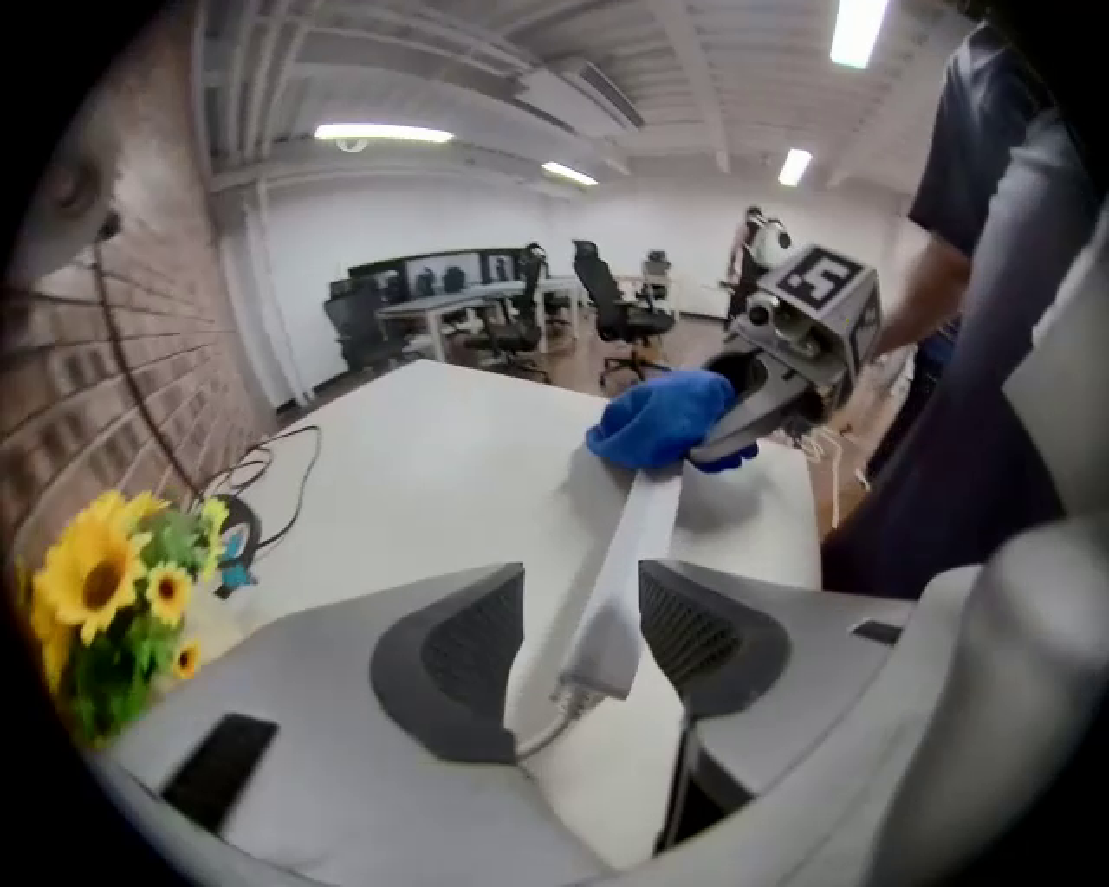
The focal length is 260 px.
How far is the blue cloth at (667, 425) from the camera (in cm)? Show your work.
Actual span ≈ 6.2 cm
Edges: (633, 386), (690, 450)
Span in the image = √((690 − 633)² + (450 − 386)²) = 86 px
Distance from the camera = focal length × actual span ÷ span in the image = 260 × 6.2 ÷ 86 = 18.7 cm
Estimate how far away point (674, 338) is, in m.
3.25
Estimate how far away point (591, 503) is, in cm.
23.3
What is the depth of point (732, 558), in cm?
17.8
